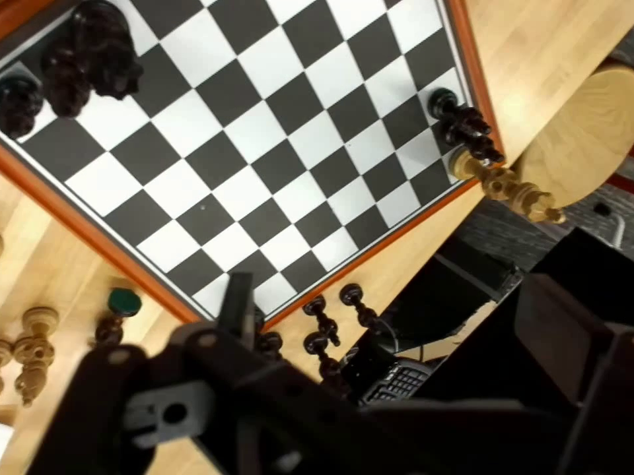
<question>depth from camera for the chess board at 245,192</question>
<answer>41.2 cm</answer>
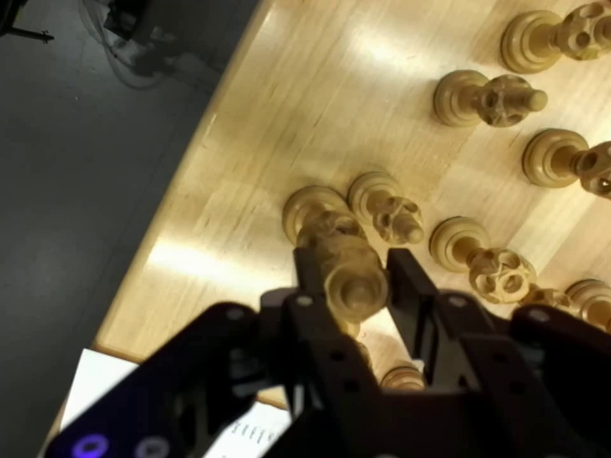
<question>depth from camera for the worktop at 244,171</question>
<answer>24.4 cm</answer>
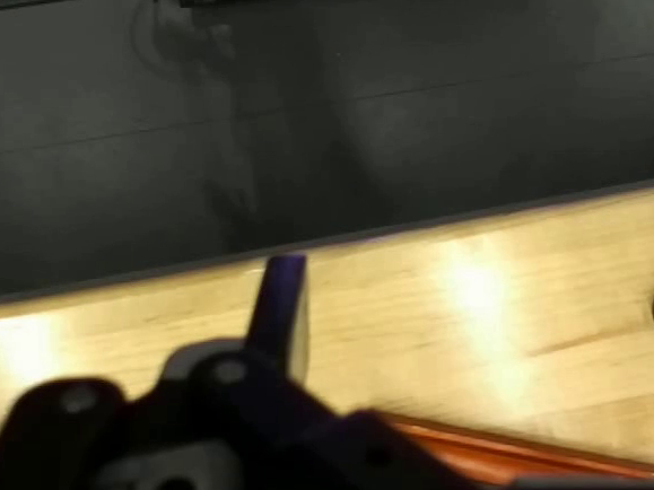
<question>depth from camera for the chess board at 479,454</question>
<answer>39.8 cm</answer>
